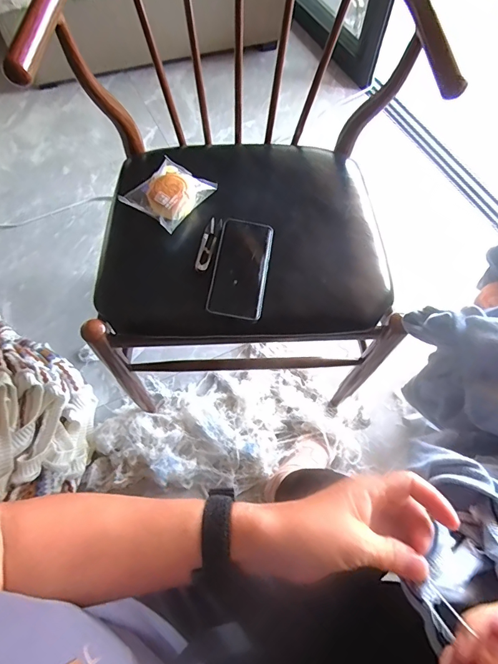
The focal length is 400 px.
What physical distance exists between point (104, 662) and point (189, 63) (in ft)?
2.455

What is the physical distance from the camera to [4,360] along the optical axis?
0.796 meters

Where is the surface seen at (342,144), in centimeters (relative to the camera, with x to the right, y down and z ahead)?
(16.4, -33.0, 70.5)

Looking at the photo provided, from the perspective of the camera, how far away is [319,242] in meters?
0.612

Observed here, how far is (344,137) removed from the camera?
0.695m

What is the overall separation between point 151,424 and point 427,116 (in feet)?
5.019

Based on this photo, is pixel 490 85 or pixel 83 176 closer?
pixel 83 176

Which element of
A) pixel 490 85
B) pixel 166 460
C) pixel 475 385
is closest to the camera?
pixel 475 385

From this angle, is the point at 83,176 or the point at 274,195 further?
the point at 83,176

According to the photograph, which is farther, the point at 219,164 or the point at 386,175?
the point at 386,175

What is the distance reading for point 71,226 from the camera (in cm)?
114.4

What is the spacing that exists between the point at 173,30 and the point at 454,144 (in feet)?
4.448

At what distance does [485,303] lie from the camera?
0.485m

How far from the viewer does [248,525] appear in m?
0.287

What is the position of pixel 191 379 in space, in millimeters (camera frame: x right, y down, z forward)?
(-135, 111, 948)

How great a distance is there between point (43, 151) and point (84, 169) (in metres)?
0.166

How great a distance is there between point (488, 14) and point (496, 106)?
0.953 ft

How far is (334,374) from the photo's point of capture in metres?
0.943

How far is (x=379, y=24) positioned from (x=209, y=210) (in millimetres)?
1046

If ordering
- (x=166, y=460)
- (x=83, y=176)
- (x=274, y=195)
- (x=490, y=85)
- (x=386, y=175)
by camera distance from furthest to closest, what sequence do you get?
(x=490, y=85)
(x=83, y=176)
(x=386, y=175)
(x=166, y=460)
(x=274, y=195)

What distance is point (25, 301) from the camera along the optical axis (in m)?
1.007

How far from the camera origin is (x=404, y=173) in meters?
1.107

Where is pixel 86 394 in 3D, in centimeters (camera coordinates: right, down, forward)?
(-36.3, 13.9, 89.6)
